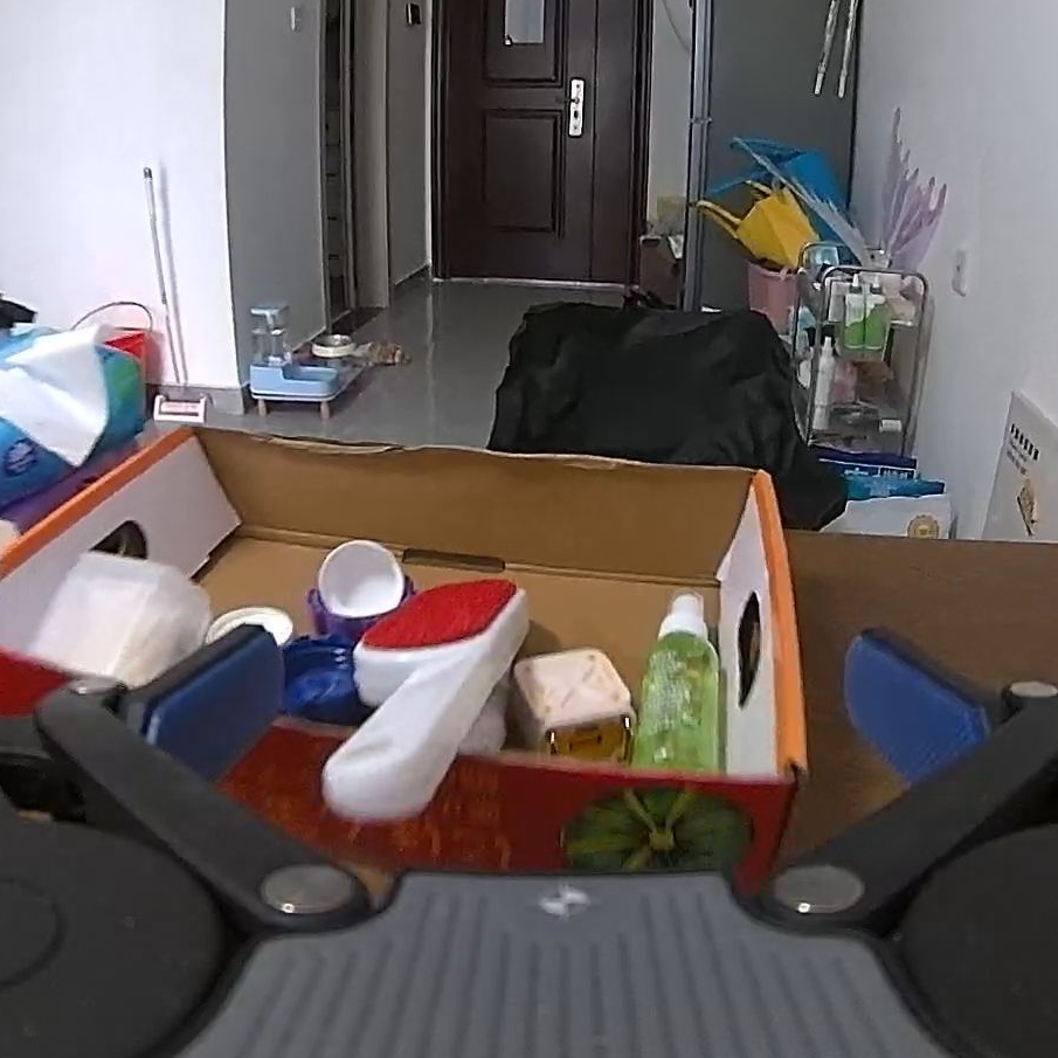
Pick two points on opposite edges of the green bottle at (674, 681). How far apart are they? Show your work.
Physical size ≈ 3.4 cm
Edge pixels: (642, 679), (724, 686)
Size in the image = √((724 - 642)² + (686 - 679)²) = 82 px
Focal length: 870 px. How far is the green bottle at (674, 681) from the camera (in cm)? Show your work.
Distance from the camera = focal length · physical size / size in the image = 870 · 3.4 / 82 = 36.1 cm
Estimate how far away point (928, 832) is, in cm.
6.2
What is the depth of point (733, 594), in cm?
41.1
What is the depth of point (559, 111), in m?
4.445
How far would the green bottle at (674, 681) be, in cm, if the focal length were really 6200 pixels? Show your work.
Distance from the camera = focal length · physical size / size in the image = 6200 · 3.4 / 82 = 257.1 cm
